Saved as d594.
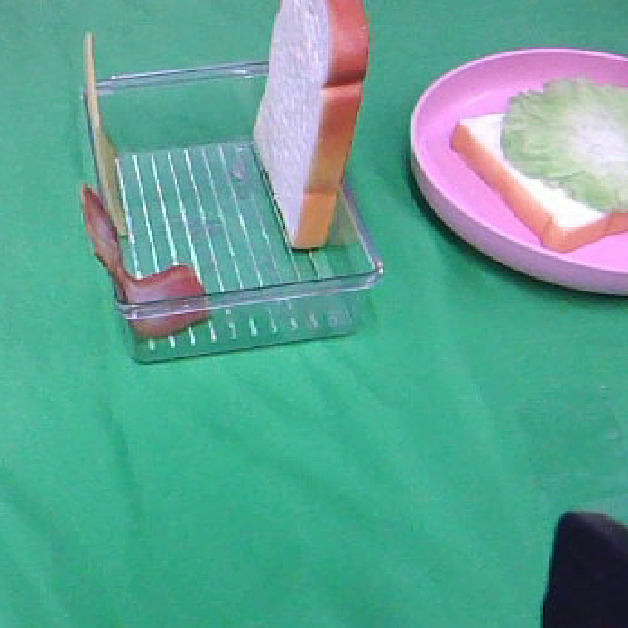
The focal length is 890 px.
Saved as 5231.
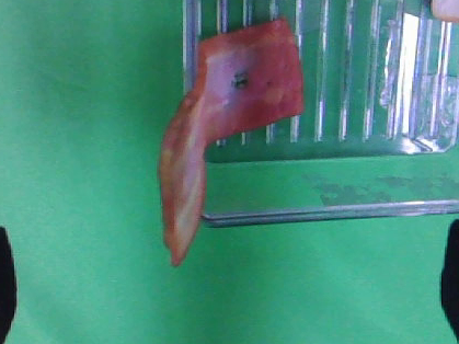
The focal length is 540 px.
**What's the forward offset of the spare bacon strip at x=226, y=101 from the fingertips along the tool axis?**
4.5 inches

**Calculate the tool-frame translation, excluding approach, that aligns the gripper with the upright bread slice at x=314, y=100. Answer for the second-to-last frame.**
2.6 inches right, 1.1 inches up

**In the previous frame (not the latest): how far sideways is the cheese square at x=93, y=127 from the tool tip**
2.0 inches left

